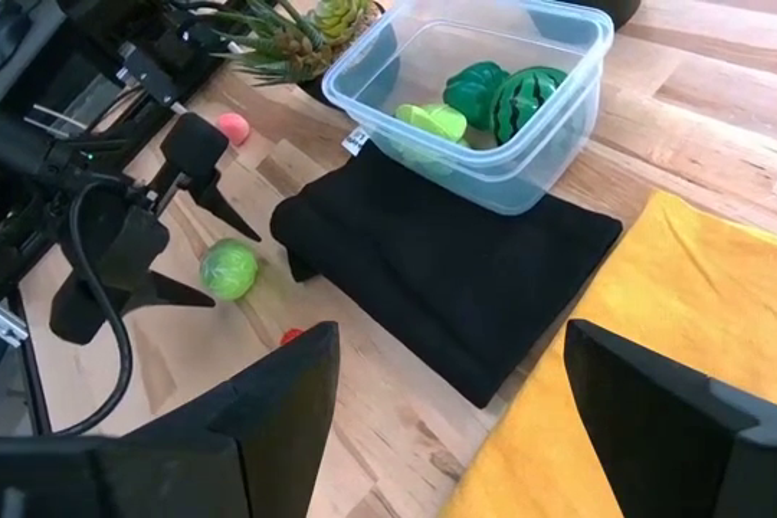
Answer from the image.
1. lateral delta fingertips to the black cloth @ <464, 275>
[inches] No need to be exact.
1 inch right
